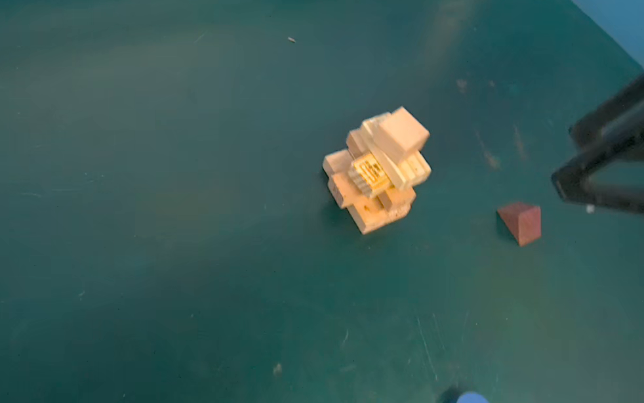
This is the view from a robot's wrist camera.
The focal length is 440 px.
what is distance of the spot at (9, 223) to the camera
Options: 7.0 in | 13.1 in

13.1 in

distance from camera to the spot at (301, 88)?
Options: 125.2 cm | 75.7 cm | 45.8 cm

45.8 cm

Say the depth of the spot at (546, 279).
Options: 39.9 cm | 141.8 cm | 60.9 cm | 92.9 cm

39.9 cm

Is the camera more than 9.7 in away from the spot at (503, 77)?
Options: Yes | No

Yes

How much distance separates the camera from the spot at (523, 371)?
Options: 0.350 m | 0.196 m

0.350 m

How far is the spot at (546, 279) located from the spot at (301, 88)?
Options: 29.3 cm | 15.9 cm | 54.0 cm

29.3 cm

